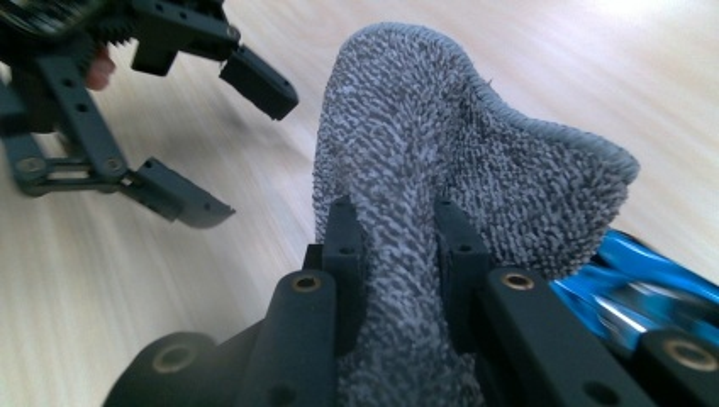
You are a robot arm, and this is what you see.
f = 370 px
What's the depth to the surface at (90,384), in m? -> 0.165 meters
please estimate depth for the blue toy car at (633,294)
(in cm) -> 14.5 centimeters
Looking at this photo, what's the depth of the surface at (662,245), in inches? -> 7.1 inches
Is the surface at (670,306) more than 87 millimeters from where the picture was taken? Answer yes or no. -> yes
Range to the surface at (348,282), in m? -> 0.072 meters
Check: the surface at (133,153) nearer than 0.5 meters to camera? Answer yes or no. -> yes
